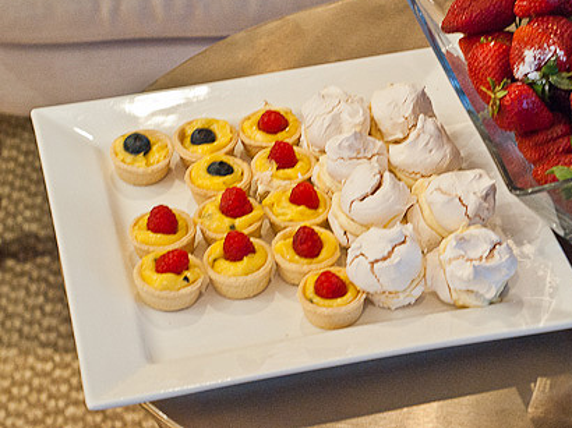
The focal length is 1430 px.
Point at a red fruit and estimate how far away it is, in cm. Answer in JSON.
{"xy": [482, 6], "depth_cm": 96.6}
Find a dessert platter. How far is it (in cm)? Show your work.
Pixel: (288, 229)
Edges: (57, 233), (547, 225)
Span in pixels = sqrt((547 - 57)**2 + (233 - 225)**2) = 490 px
Real span ~ 31.5 cm
Depth = focal length * real span / span in pixels = 1430 * 31.5 / 490 = 91.9 cm
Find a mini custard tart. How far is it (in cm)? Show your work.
Pixel: (169, 279)
Edges: (134, 279), (205, 280)
Span in pixels = sqrt((205 - 134)**2 + (280 - 279)**2) = 71 px
Real span ~ 4.5 cm
Depth = focal length * real span / span in pixels = 1430 * 4.5 / 71 = 90.6 cm
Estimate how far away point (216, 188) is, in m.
0.97
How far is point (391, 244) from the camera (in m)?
0.87
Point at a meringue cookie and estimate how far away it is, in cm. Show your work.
Pixel: (387, 265)
Edges: (369, 230), (408, 304)
Span in pixels = sqrt((408 - 369)**2 + (304 - 230)**2) = 84 px
Real span ~ 5.1 cm
Depth = focal length * real span / span in pixels = 1430 * 5.1 / 84 = 86.8 cm
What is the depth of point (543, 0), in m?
0.94
